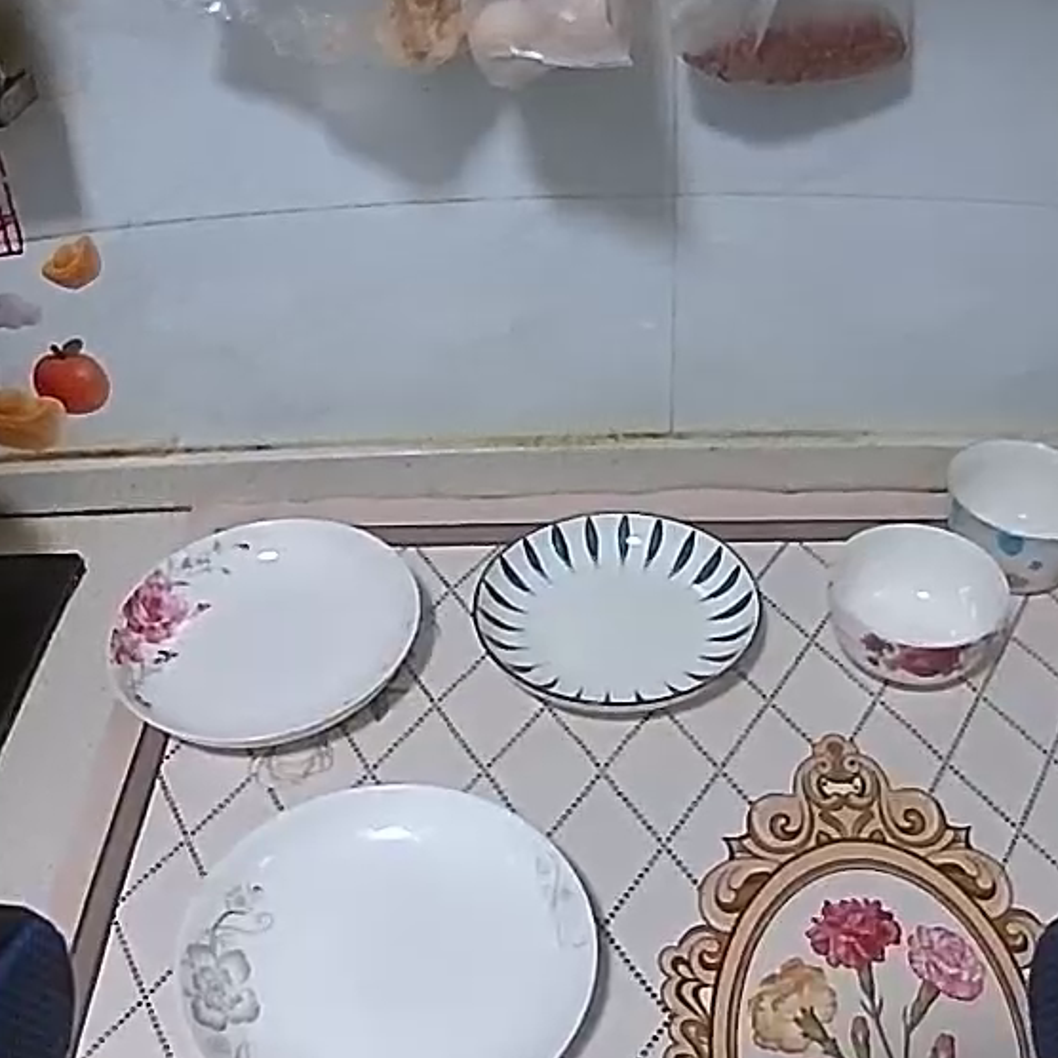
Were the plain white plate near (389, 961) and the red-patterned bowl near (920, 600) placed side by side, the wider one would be the plain white plate.
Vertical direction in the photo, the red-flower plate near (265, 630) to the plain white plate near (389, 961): down.
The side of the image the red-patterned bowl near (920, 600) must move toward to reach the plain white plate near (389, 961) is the left.
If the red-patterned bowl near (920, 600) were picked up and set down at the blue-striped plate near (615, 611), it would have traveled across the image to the left.
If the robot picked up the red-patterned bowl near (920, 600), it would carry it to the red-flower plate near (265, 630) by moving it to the left in the frame.
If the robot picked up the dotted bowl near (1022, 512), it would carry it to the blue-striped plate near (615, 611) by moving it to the left in the frame.
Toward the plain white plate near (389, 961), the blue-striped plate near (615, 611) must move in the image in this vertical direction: down.
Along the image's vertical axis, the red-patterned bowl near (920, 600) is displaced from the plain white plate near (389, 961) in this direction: up.
